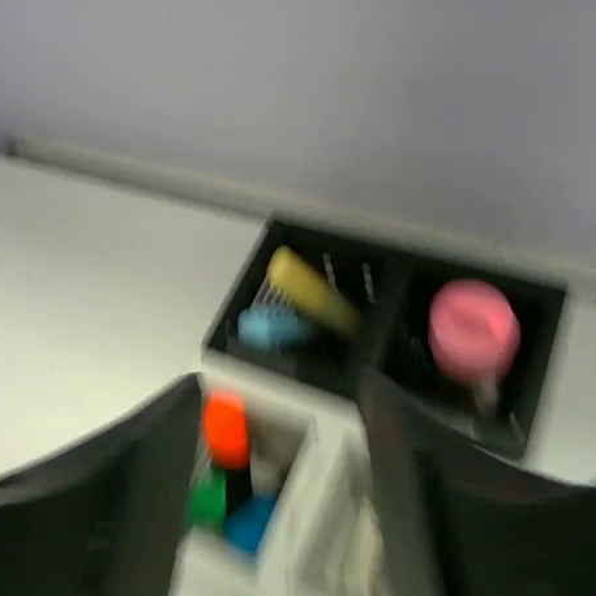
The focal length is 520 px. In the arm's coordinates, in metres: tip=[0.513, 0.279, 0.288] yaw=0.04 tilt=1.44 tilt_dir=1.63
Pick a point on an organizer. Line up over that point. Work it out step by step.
Organizer: at (382, 307)
Where the gripper would land: (338, 498)
Error right in the picture ≈ 0.033 m
Error up in the picture ≈ 0.100 m
Picture right, in the arm's axes = (cos(yaw), sin(yaw)) = (cos(0.04), sin(0.04)) = (0.999, 0.040)
Picture up, in the arm's axes = (-sin(yaw), cos(yaw)) = (-0.040, 0.999)
Move = error right * picture right + error up * picture up = 0.033 * (0.999, 0.040) + 0.100 * (-0.040, 0.999) = (0.029, 0.101) m
Goal = tip + move = (0.513, 0.279) + (0.029, 0.101) = (0.542, 0.380) m
Length of the move = sqrt(0.029^2 + 0.101^2) = 0.105 m
Lined up already (within 0.02 m)? 0.105 >= 0.02, so no
